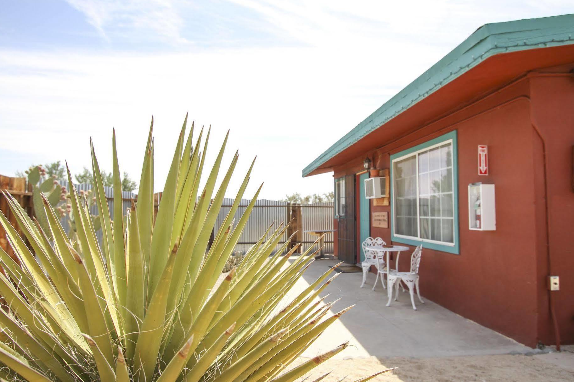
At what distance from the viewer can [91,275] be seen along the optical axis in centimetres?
109

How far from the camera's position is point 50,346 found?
1.06 m

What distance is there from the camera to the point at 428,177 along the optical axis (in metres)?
6.08

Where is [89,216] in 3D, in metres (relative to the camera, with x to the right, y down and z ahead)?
(-0.77, 0.10, 1.47)

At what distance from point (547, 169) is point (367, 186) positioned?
4447mm

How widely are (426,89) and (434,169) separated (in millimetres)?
2024

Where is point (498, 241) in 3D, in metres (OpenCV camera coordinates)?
(2.43, 0.58, 4.30)

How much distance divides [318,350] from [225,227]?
2791 mm

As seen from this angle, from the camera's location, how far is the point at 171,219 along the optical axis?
117 cm

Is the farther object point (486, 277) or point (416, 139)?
point (416, 139)

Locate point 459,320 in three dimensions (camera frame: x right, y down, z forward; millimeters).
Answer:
(2211, 1668, 4807)

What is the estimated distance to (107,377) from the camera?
34.8 inches

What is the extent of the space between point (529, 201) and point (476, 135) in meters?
1.23

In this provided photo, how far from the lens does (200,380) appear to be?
1.09 m

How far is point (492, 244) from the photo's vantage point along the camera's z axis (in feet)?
14.5

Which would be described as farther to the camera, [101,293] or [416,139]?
[416,139]

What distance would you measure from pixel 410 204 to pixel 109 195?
28.9 feet

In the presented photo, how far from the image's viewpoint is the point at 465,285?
4.95 m

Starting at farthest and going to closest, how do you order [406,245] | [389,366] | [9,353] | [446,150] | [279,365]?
[406,245] > [446,150] > [389,366] > [279,365] > [9,353]

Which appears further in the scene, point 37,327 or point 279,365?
point 279,365

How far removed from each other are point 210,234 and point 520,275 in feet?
12.9

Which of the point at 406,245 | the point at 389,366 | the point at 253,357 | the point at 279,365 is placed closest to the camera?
the point at 253,357

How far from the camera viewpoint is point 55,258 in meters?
0.92
